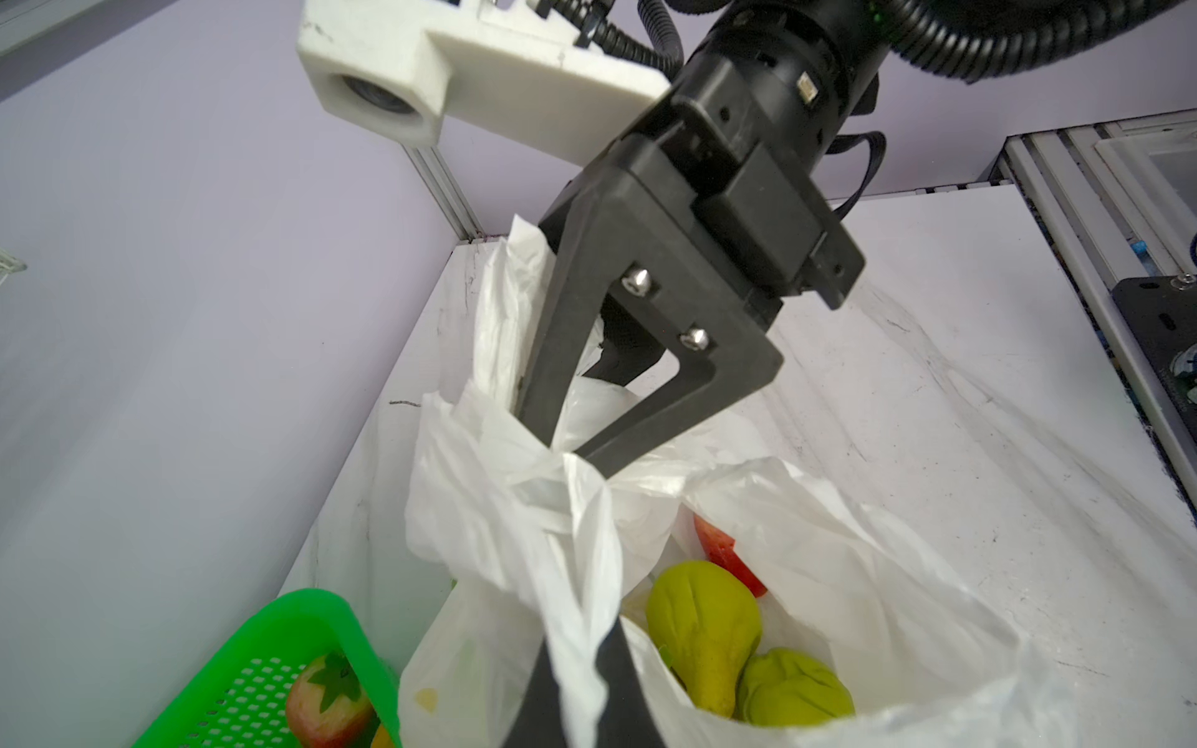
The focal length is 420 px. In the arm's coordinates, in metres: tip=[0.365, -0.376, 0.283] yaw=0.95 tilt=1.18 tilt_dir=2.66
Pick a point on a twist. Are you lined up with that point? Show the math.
Twist: pixel (563, 499)
Where the gripper would land if lowered straight down: (584, 611)
Gap right in the picture ≈ 0.000 m
Gap up in the picture ≈ 0.019 m
Picture right, in the arm's axes = (cos(yaw), sin(yaw)) = (cos(0.95), sin(0.95)) = (0.582, 0.813)
Picture up, in the arm's axes = (-sin(yaw), cos(yaw)) = (-0.813, 0.582)
Move = gap right × picture right + gap up × picture up = 0.000 × (0.582, 0.813) + 0.019 × (-0.813, 0.582) = (-0.015, 0.011) m
New position = tip + move = (0.365, -0.376) + (-0.015, 0.011) = (0.350, -0.365) m
Length of the move = √((-0.015)² + 0.011²) = 0.019 m
Lined up (within 0.02 m)? 0.019 < 0.02, so yes
